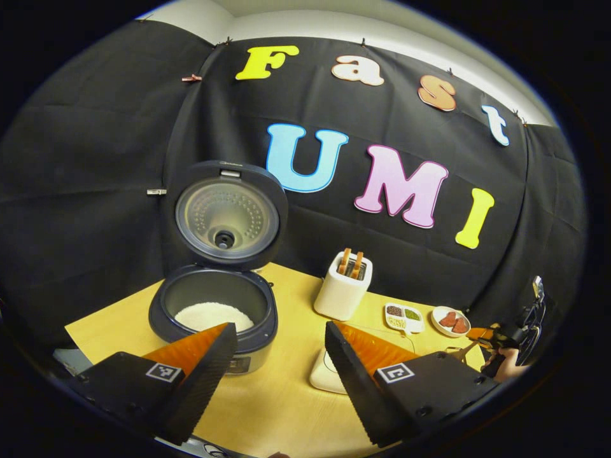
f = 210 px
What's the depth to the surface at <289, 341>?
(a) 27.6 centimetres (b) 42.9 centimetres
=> b
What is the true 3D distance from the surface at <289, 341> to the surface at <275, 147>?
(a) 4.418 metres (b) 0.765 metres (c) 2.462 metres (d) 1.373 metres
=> b
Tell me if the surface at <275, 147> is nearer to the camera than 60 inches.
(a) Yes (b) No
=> a
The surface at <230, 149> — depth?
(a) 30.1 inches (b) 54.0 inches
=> a
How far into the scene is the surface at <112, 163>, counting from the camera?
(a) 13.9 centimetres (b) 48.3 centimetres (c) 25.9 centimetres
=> b
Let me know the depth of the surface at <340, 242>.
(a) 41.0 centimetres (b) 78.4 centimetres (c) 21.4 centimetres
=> b
